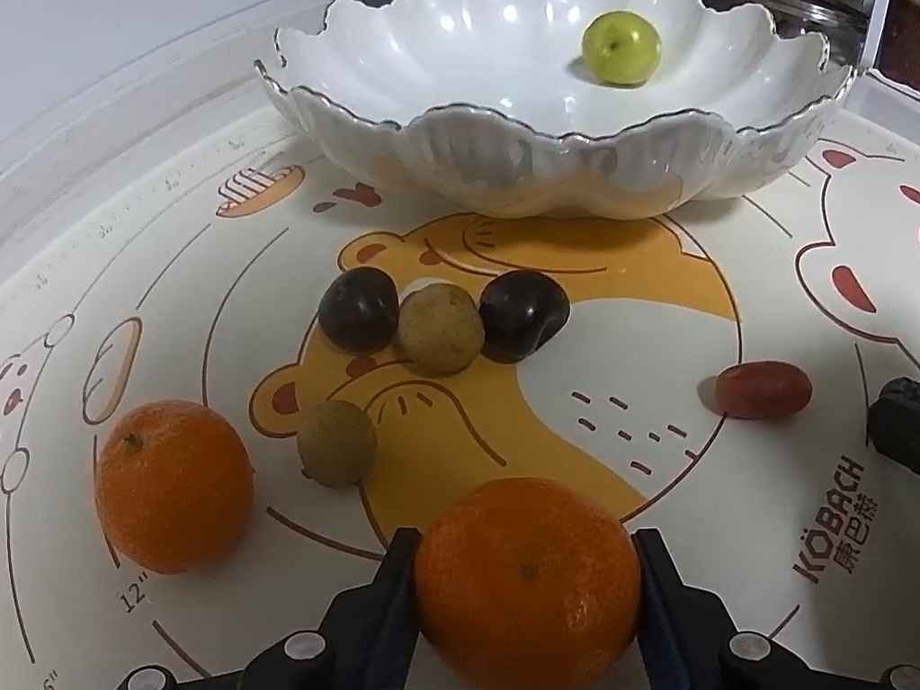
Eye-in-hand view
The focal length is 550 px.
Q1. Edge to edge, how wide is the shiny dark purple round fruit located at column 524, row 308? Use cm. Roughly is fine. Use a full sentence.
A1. The breadth of the shiny dark purple round fruit located at column 524, row 308 is about 3 cm.

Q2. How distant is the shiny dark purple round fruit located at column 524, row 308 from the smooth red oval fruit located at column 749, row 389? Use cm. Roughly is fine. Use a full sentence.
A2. The distance of the smooth red oval fruit located at column 749, row 389 from the shiny dark purple round fruit located at column 524, row 308 is about 7 cm.

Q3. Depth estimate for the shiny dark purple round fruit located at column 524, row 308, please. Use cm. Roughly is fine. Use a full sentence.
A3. In camera coordinates, the shiny dark purple round fruit located at column 524, row 308 has a depth of 16 cm.

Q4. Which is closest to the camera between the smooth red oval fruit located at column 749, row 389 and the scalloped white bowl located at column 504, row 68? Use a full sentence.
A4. For the smooth red oval fruit located at column 749, row 389 versus the scalloped white bowl located at column 504, row 68, closer to the camera is the smooth red oval fruit.

